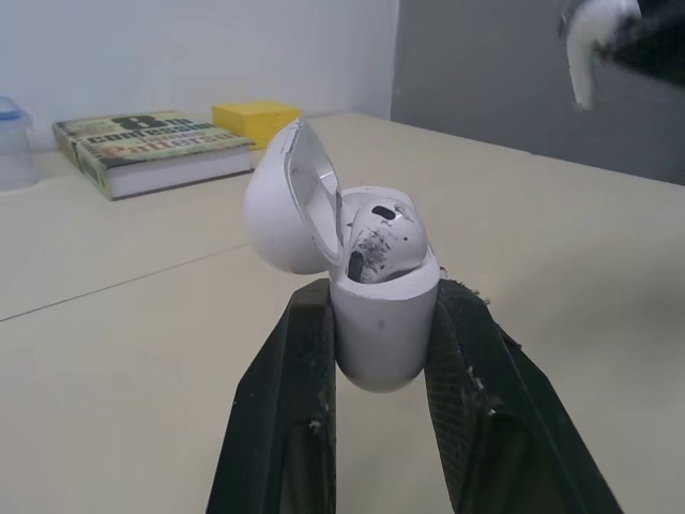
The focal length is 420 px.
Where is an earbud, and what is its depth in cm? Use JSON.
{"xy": [389, 241], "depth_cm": 7.2}
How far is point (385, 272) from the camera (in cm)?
7.3
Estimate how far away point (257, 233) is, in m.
0.068
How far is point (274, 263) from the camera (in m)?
0.072
